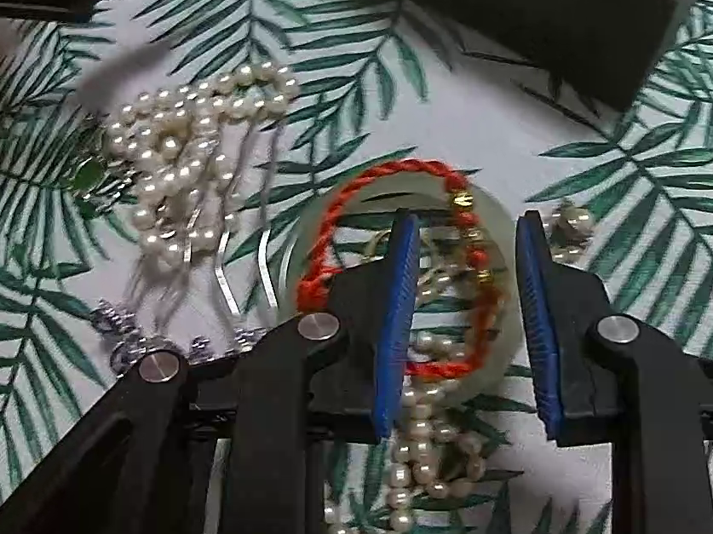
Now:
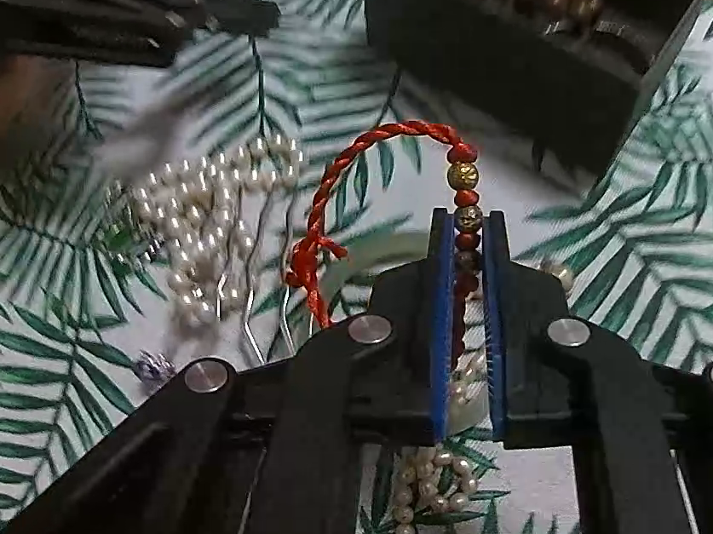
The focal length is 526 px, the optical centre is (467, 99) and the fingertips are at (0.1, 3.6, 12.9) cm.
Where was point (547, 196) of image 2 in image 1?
[566, 130]
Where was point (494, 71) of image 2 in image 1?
out of view
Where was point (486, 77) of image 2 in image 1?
out of view
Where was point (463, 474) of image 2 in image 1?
[469, 454]
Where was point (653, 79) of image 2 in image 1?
[685, 2]
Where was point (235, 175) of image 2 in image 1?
[216, 103]
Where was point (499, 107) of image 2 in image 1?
[512, 35]
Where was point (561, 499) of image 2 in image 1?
[585, 482]
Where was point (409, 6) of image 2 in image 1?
out of view
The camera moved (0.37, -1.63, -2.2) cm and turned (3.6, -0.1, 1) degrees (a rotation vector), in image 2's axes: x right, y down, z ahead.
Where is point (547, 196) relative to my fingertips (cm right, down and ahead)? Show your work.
Match in image 1: (566, 130)
Lens distortion: small
Without the rotation = (566, 130) rotated by (-3.6, 0.1, -1) degrees = (568, 162)
Parallax in y = 162 - 196 = -34 px
Pixels from centre = 162 - 99 = 63 px
Depth = (focal length × move down - pixels from centre × move ahead) / parallax = (526 × (-1.63) - 63 × (-2.2)) / (-34) = (-857.38 - (-138.6)) / (-34) = -718.78 / (-34) = 21.1 cm
Right of the camera = (x - centre x) × depth / focal length = (547 - 467) × 21.1 / 526 = 3.2 cm
Down from the camera = (y - centre y) × depth / focal length = (196 - 99) × 21.1 / 526 = 3.9 cm
Offset = (right, down, depth) - fingertips = (3.2, 3.9, 21.1) - (0.1, 3.6, 12.9) = (3.1, 0.3, 8.2) cm
If I closed now, would that point be between the fingertips? no
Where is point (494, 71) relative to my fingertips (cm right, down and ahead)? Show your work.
Match in image 1: out of view, so can't triangulate
Depth ≈ 20.5 cm
Right of the camera = (x - centre x) × depth / focal length = (494 - 467) × 20.5 / 526 = 1.1 cm
Down from the camera = (y - centre y) × depth / focal length = (71 - 99) × 20.5 / 526 = -1.1 cm
Offset = (right, down, depth) - fingertips = (1.1, -1.1, 20.5) - (0.1, 3.6, 12.9) = (1.0, -4.7, 7.6) cm
If I closed now, would that point be between the fingertips? no
